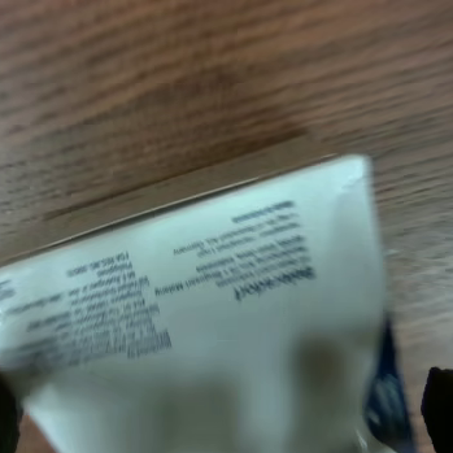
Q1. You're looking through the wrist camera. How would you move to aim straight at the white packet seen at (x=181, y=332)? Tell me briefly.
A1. Needs 1.0 centimetres left and 2.0 centimetres up to point at the white packet seen at (x=181, y=332).

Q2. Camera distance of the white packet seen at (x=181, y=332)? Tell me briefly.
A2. 8.1 centimetres.

